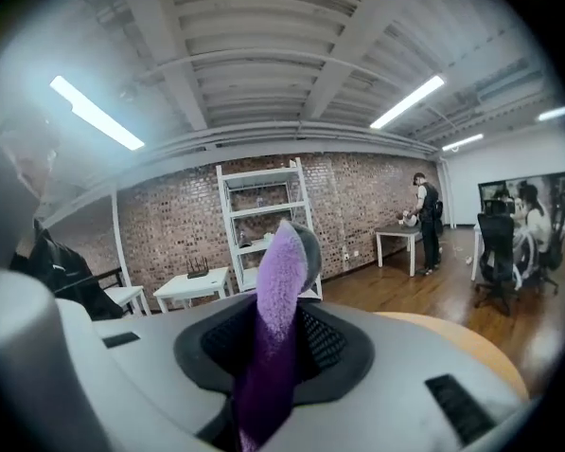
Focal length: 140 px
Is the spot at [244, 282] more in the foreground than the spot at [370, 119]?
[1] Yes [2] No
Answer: 1
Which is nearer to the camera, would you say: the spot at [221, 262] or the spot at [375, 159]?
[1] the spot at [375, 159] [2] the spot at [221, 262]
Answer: 2
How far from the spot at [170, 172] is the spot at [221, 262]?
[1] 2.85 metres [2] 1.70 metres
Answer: 2
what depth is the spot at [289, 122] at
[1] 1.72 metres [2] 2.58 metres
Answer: 1
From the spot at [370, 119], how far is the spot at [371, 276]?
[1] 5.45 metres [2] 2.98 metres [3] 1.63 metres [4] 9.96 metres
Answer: 2
